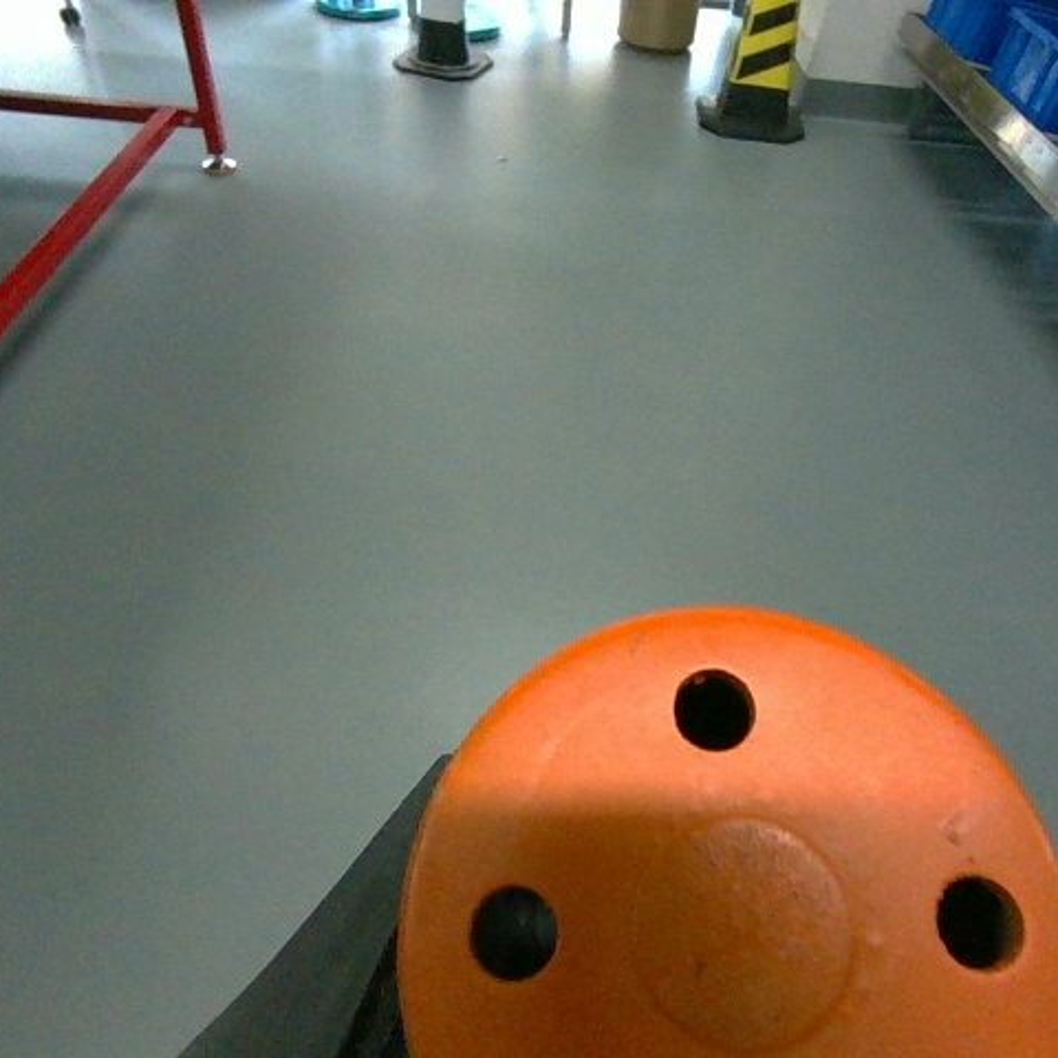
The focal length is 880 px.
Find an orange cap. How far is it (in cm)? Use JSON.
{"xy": [743, 862], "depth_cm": 6.8}
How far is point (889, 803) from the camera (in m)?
0.07
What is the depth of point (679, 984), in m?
0.07
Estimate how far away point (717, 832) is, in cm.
6.8
